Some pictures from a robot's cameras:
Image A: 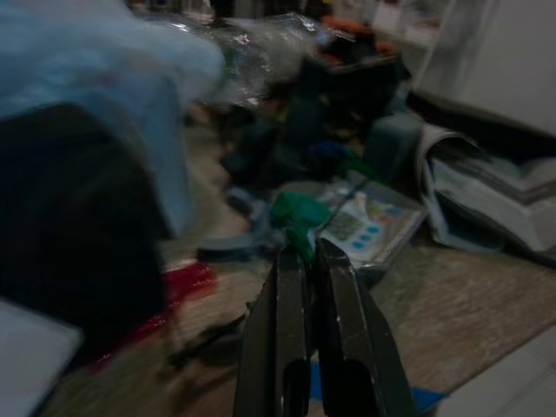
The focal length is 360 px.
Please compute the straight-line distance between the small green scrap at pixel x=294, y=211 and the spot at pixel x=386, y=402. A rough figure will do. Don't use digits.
six centimetres
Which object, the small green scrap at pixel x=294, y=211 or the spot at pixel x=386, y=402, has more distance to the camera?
the small green scrap at pixel x=294, y=211
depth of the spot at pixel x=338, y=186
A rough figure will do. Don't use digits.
twenty-six centimetres
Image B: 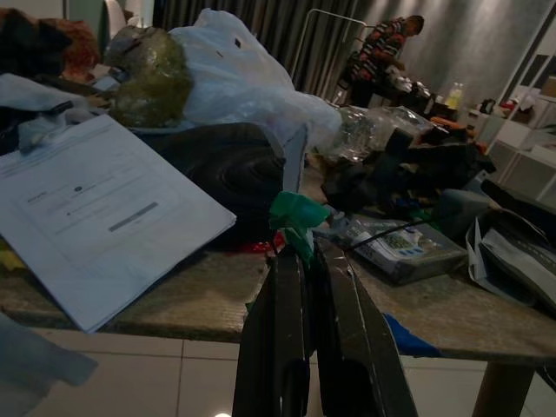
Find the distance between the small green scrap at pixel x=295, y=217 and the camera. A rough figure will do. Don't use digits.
ten centimetres
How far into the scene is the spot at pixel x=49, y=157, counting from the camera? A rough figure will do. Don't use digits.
twenty-three centimetres
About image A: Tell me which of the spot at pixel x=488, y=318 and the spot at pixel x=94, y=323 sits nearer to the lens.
the spot at pixel x=94, y=323
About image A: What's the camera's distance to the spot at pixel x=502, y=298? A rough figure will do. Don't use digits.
twenty-two centimetres
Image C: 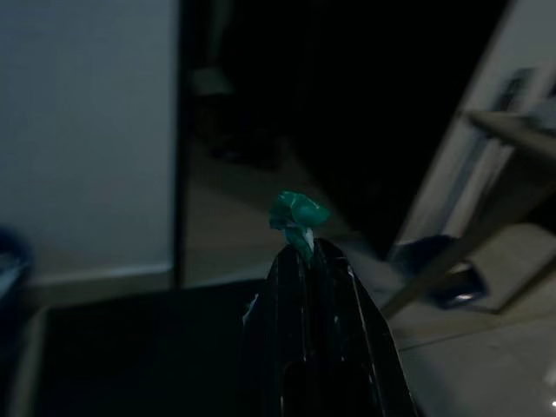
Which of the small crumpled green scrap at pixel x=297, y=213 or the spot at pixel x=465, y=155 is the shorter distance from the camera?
the small crumpled green scrap at pixel x=297, y=213
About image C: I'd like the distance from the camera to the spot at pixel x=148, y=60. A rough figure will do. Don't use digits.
sixty-seven centimetres
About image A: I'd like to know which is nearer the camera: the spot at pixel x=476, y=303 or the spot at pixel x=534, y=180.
the spot at pixel x=476, y=303
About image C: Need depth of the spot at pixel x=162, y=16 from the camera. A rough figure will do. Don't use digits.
sixty-four centimetres
